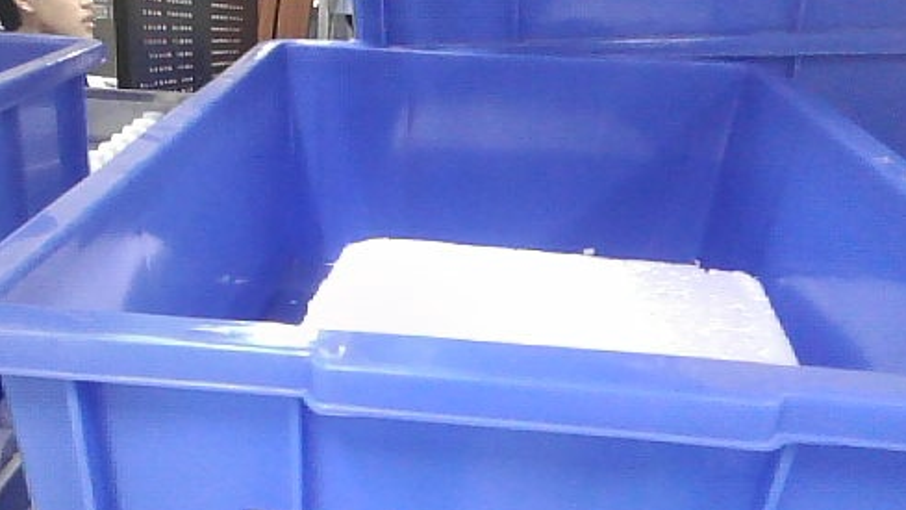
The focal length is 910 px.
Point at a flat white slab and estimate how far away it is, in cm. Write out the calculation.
Location: (558, 299)
Opposite edges: (322, 284), (777, 315)
Size in pixels = √((777 − 322)² + (315 − 284)²) = 456 px
Actual size ≈ 24.0 cm
Depth = focal length × actual size / size in pixels = 910 × 24.0 / 456 = 47.9 cm
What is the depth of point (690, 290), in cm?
51.0
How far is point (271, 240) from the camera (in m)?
0.638
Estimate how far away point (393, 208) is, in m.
0.694
